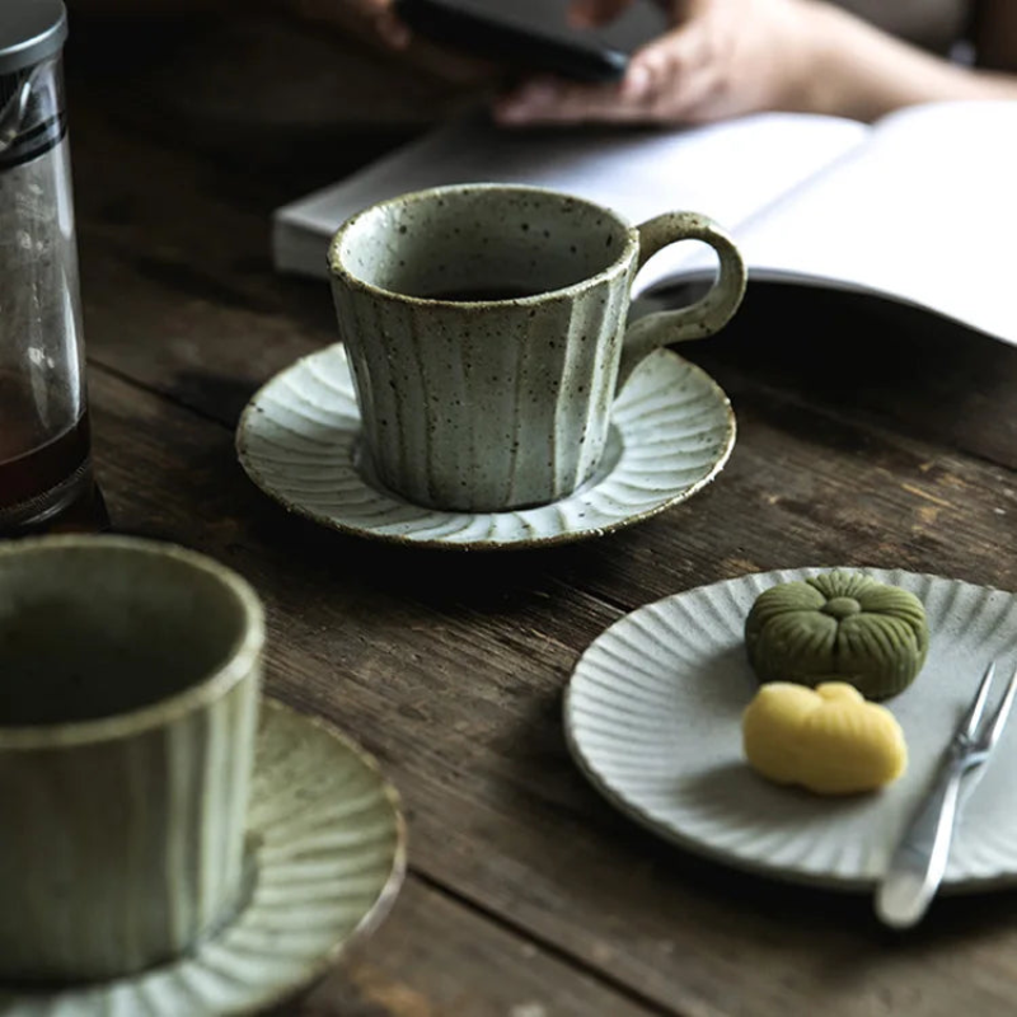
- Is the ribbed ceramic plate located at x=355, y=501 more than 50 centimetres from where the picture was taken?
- yep
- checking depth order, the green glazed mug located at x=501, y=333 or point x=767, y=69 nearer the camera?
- the green glazed mug located at x=501, y=333
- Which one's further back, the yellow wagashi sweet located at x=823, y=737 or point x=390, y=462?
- point x=390, y=462
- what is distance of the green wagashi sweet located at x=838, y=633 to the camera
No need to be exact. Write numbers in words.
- sixty-five centimetres
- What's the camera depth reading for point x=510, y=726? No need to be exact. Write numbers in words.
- sixty-seven centimetres
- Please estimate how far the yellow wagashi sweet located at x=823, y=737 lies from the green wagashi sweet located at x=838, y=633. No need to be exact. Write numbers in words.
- four centimetres
